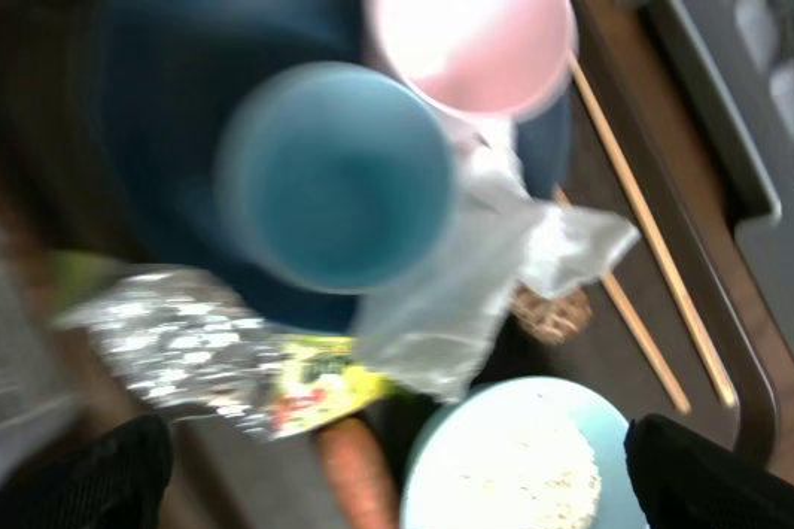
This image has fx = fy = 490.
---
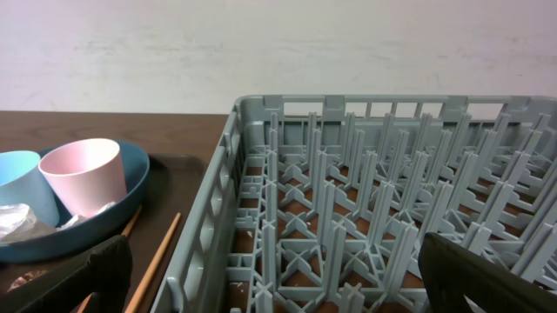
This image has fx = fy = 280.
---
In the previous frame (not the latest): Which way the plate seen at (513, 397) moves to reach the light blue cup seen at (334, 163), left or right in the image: left.
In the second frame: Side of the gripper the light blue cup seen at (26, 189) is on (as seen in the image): left
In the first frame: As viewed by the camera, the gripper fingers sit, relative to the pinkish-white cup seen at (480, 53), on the left.
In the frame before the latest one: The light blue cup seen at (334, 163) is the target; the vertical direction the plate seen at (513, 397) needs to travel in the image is up.
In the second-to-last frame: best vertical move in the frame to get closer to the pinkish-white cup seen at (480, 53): up
